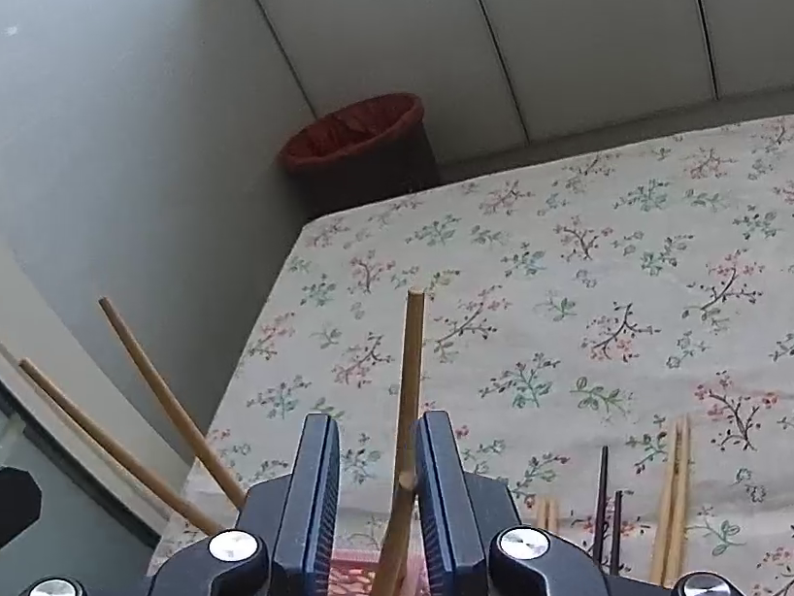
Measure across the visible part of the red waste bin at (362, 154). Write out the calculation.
Real size ≈ 23.4 cm
Edges: (287, 172), (426, 136)
Size in pixels = √((426 − 287)² + (172 − 136)²) = 144 px
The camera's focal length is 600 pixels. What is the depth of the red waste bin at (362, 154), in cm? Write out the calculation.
Depth = focal length × real size / size in pixels = 600 × 23.4 / 144 = 97.5 cm
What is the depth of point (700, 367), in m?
0.341
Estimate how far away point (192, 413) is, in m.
0.705
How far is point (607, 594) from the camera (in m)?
0.069
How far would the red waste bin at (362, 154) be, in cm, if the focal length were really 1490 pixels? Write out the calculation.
Depth = focal length × real size / size in pixels = 1490 × 23.4 / 144 = 242.1 cm
